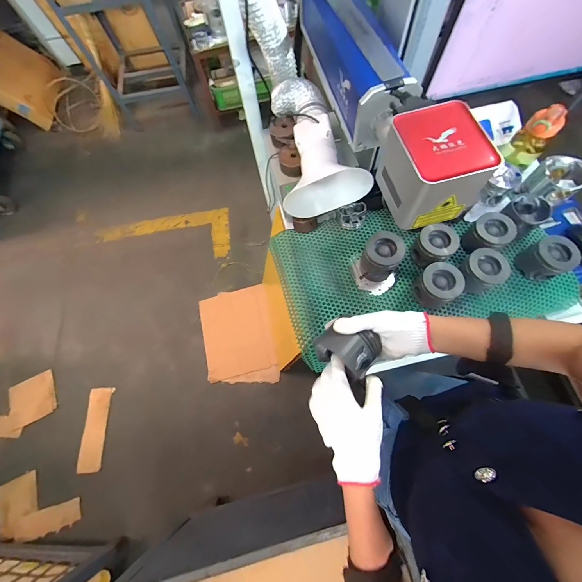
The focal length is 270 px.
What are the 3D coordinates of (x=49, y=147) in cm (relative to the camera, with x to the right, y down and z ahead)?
(-179.4, -107.0, 199.8)

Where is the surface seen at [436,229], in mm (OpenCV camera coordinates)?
(357, -152, 659)

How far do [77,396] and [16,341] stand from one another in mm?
518

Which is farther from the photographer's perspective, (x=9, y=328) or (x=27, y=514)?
(x=9, y=328)

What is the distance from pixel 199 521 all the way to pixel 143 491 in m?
0.520

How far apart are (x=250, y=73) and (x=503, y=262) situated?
2.417 ft

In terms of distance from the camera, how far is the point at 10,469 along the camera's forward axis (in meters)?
1.326

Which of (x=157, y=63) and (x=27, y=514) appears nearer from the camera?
(x=27, y=514)

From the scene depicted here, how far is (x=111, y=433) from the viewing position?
4.500 ft

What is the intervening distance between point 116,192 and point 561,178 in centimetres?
234.5

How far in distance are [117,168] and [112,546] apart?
85.05 inches

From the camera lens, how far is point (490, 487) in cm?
22.9

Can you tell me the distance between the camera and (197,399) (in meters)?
1.412

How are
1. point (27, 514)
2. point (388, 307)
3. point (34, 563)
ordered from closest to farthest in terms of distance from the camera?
point (388, 307) → point (34, 563) → point (27, 514)

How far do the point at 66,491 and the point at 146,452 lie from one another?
39.5 centimetres

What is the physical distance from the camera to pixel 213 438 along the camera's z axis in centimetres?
132.2

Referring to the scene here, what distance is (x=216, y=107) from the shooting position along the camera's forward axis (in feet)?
6.134

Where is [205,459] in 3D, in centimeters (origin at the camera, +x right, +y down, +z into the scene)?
(-41.2, 81.0, 129.1)

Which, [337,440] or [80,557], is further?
[80,557]

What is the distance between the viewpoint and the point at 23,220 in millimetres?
1861

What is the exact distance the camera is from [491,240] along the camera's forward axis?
0.670 m

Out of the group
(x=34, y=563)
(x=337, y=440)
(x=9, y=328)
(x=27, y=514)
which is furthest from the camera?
(x=9, y=328)

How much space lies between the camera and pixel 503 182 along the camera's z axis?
71.3cm
